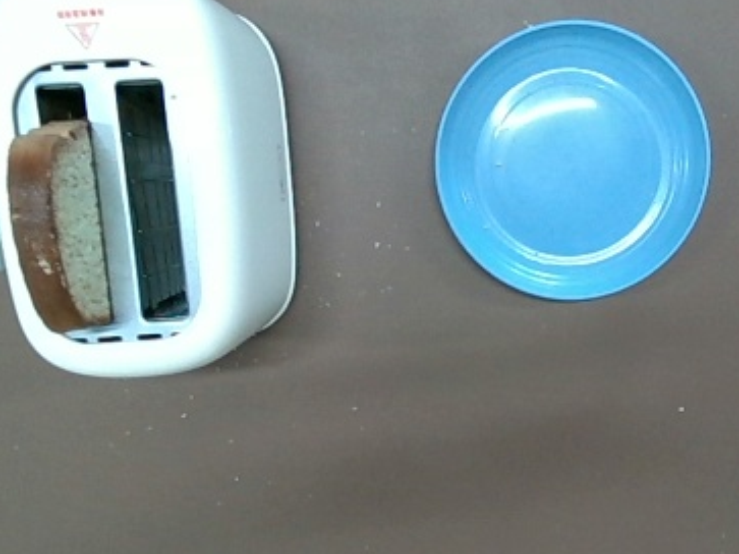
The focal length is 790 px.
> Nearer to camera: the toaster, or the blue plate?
The toaster.
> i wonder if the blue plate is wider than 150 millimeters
Yes.
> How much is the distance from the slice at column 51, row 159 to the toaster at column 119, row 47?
77 millimeters.
